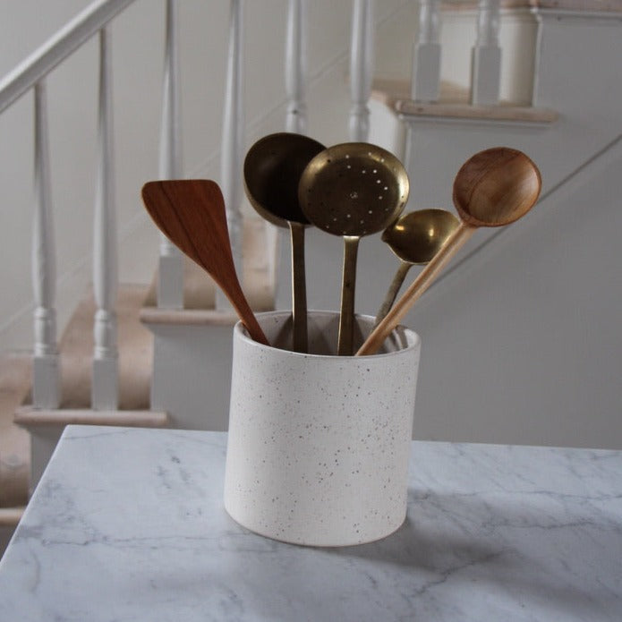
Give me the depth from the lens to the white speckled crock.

42.2 in

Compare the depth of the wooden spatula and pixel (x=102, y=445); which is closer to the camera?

The wooden spatula

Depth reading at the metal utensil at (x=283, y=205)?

46.3 in

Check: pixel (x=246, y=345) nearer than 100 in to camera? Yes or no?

Yes

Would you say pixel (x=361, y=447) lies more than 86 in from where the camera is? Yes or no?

No

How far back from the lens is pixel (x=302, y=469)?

42.4 in

